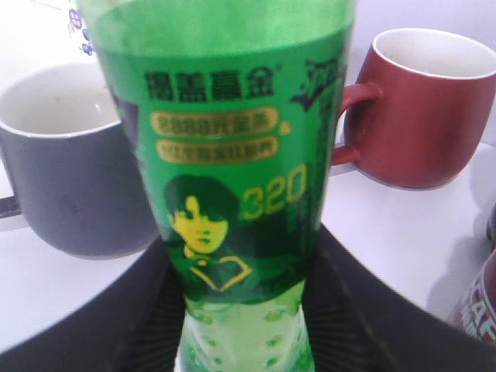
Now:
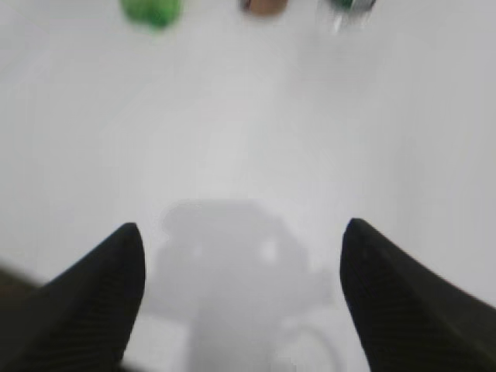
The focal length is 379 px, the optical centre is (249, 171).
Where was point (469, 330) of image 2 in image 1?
on the gripper
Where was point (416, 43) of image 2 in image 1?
out of view
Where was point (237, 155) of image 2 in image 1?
out of view
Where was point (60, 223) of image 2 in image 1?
out of view
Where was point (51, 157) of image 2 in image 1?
out of view
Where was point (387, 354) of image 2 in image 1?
on the gripper
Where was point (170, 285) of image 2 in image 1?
out of view
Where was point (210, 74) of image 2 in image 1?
out of view
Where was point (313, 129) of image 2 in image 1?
out of view
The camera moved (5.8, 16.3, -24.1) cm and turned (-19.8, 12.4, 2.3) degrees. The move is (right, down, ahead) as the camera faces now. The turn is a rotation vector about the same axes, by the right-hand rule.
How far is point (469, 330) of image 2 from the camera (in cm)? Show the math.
Same point in image 1: it moves with the camera, so can't triangulate
Estimated depth ≈ 6.5 cm
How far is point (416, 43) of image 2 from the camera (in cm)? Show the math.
Same point in image 1: out of view, so can't triangulate
Estimated depth ≈ 48.7 cm
